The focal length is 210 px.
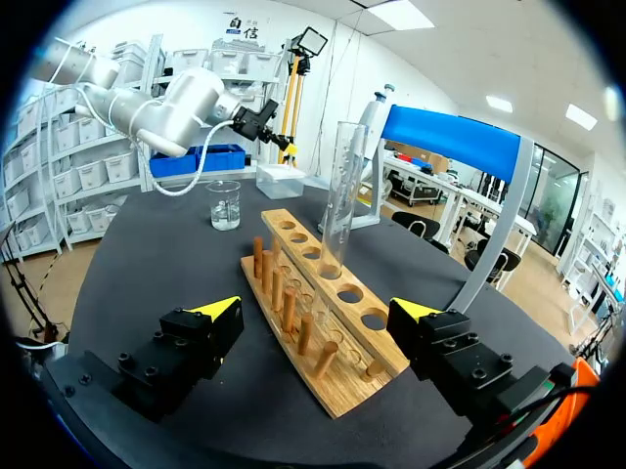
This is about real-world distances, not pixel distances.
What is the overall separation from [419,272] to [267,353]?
285 millimetres

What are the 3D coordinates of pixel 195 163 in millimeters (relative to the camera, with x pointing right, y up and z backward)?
(-972, 514, -1378)

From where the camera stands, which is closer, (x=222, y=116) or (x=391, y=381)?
(x=391, y=381)

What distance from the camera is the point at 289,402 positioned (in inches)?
5.31

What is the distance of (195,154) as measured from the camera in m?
1.36

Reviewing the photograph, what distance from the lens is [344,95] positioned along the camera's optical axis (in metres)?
2.41

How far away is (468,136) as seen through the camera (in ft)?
0.65

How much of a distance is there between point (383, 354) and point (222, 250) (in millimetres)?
292

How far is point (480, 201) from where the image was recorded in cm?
124.8

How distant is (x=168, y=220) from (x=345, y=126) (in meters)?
0.43

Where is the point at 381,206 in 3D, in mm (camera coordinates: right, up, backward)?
(904, 302, -2781)

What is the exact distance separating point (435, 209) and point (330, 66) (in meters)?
2.90

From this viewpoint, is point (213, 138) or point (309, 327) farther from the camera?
point (213, 138)

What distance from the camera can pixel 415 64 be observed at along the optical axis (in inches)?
102.54

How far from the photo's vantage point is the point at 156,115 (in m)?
0.24

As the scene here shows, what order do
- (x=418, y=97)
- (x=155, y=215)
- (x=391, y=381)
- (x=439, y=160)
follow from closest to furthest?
1. (x=391, y=381)
2. (x=155, y=215)
3. (x=439, y=160)
4. (x=418, y=97)

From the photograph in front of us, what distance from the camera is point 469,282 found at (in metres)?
0.19

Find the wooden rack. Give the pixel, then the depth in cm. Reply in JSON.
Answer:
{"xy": [342, 384], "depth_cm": 14.6}
